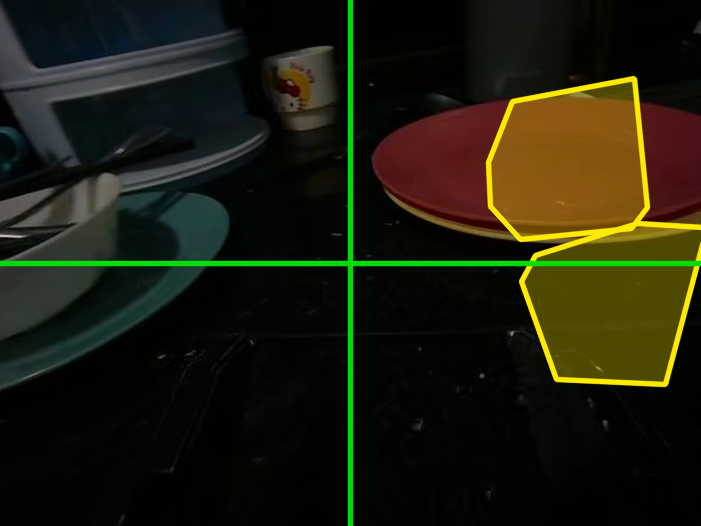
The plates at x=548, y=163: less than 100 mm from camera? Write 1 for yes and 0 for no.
0
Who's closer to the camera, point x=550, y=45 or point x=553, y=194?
In the depth comparison of point x=550, y=45 and point x=553, y=194, the closer one is point x=553, y=194.
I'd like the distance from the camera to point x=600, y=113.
Point x=600, y=113 lies at roughly 351 mm from the camera.
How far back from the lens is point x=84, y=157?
The estimated depth of point x=84, y=157 from the camera is 406 mm.
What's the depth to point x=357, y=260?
The camera depth at point x=357, y=260 is 263 mm.
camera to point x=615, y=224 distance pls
The z-distance from the camera to point x=615, y=224 is 210 mm.
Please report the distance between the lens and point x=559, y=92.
In this image, the depth of point x=559, y=92 is roughly 493 mm.
